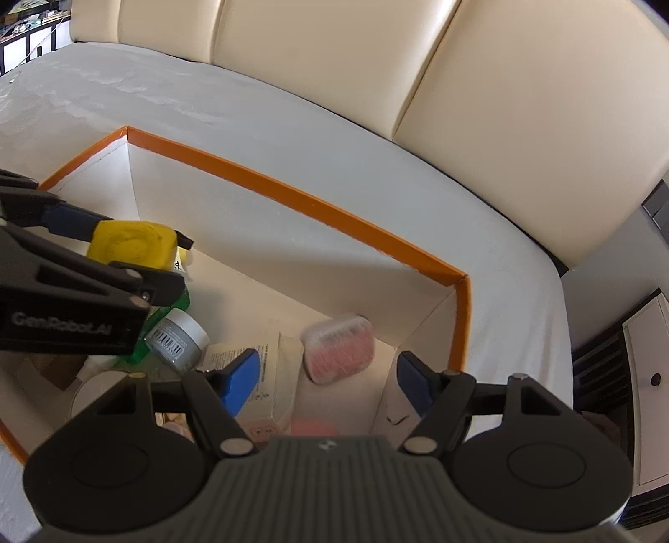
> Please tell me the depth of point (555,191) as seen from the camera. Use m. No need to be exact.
0.43
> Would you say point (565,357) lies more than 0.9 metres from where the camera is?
no
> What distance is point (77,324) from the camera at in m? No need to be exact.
0.06
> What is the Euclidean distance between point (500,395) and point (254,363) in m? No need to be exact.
0.09
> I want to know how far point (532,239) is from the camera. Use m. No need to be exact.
0.52
